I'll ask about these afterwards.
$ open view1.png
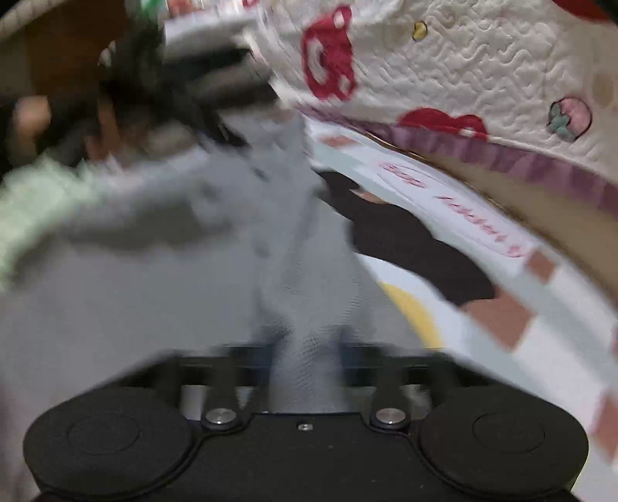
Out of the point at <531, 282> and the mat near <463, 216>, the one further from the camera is the mat near <463, 216>.
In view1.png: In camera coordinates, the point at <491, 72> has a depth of 28.1 cm.
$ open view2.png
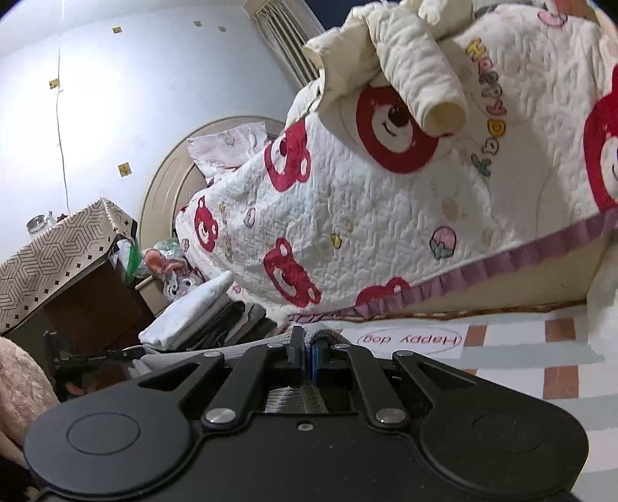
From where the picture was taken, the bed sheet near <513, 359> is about 41.2 cm away.
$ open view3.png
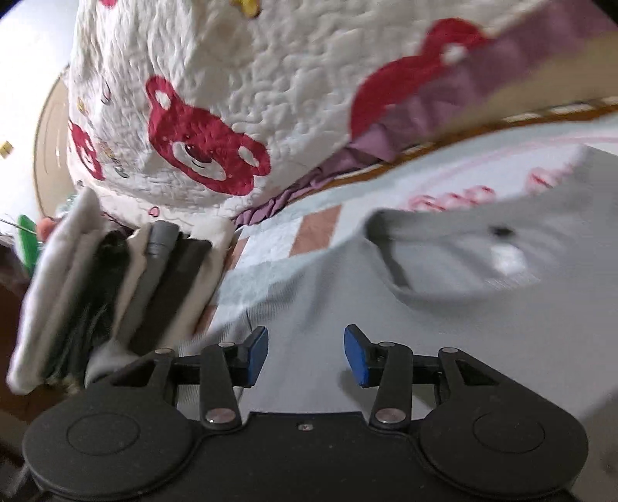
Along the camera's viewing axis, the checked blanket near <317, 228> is 34.3 cm out.
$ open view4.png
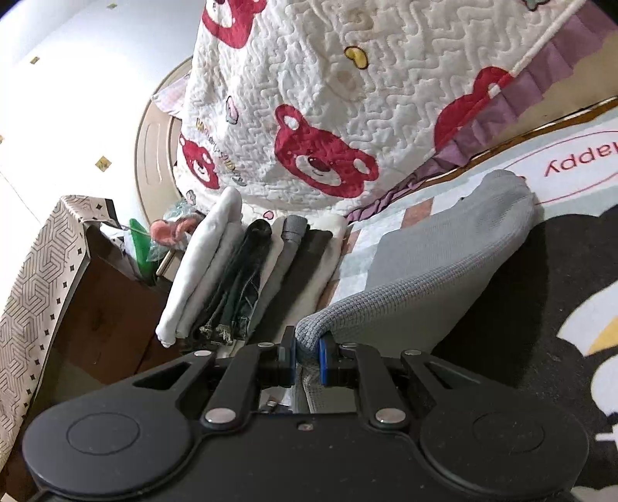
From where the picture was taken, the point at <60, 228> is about 58.9 cm away.
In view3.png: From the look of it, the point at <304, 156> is 35.2 cm from the camera.
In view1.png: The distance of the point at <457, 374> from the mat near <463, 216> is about 34.8 cm.
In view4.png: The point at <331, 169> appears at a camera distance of 58.2 cm.
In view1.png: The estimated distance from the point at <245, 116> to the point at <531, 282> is 62.5 cm.
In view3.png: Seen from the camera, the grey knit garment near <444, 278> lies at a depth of 18.6 cm.
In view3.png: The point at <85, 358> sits 27.2 cm from the camera.
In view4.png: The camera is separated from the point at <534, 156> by 26.7 cm.
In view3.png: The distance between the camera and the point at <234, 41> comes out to 22.7 cm.
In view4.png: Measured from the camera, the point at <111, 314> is 71.8 cm away.
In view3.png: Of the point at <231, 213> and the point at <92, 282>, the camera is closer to the point at <92, 282>.
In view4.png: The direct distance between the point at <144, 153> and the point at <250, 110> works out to 105.4 cm.
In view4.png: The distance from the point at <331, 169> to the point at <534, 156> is 40.5 cm.
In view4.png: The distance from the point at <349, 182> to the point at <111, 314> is 76.8 cm.
